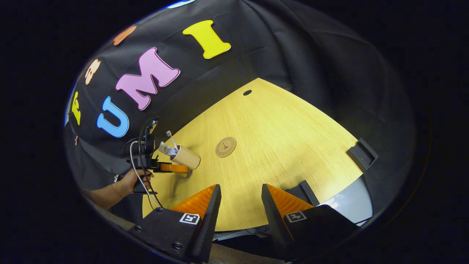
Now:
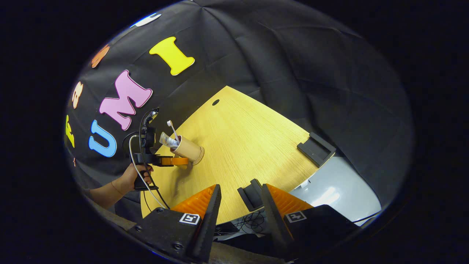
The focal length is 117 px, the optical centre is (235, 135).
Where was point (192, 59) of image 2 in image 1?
[228, 45]
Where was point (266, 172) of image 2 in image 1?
[314, 174]
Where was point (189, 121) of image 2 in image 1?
[215, 109]
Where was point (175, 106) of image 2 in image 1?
[201, 91]
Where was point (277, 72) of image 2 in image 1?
[313, 73]
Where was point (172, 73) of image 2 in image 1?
[205, 56]
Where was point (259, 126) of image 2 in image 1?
[306, 124]
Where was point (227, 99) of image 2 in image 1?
[261, 91]
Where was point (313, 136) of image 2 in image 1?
[362, 142]
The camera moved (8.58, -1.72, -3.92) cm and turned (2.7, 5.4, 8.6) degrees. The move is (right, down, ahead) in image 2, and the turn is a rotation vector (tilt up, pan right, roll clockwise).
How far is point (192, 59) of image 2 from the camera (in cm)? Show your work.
In image 1: (228, 45)
Lens distortion: too large to triangulate
Estimated depth: about 51.5 cm
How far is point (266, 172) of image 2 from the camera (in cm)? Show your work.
In image 1: (314, 174)
Lens distortion: too large to triangulate
Estimated depth: about 22.7 cm
